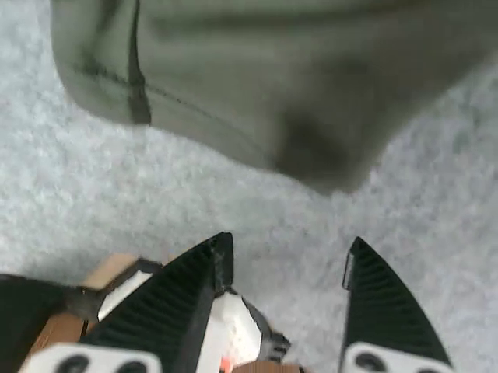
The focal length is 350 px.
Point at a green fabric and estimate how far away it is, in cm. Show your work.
Position in the image: (299, 88)
Edge pixels: (71, 95), (437, 95)
Size in pixels = 437 − 71 = 366 px
Actual size ≈ 14.1 cm
Distance = focal length × actual size / size in pixels = 350 × 14.1 / 366 = 13.5 cm
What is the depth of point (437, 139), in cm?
13.4
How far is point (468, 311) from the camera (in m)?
0.200
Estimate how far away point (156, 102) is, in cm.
14.1
